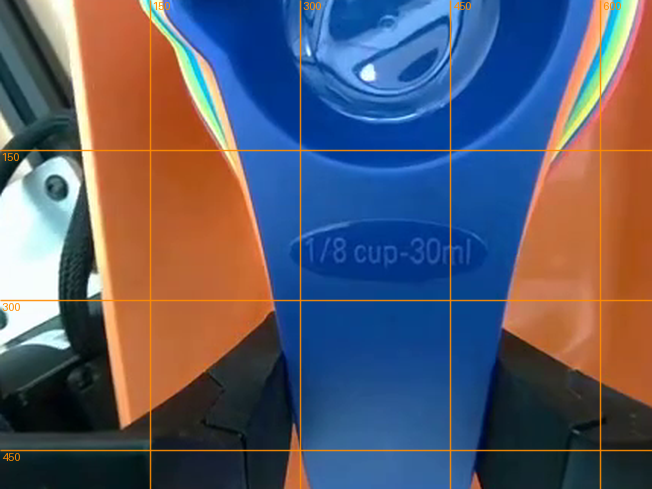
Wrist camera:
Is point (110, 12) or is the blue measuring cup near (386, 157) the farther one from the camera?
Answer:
Point (110, 12)
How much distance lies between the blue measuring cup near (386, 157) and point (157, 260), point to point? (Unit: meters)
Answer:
~0.090 m
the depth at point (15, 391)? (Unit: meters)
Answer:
~0.124 m
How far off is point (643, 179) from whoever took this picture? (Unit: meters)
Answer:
~0.144 m
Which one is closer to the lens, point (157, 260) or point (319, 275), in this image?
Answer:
Point (319, 275)
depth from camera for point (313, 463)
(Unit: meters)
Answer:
~0.092 m
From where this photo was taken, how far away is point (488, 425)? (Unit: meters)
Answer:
~0.082 m
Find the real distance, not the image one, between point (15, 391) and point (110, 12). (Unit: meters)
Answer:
~0.096 m
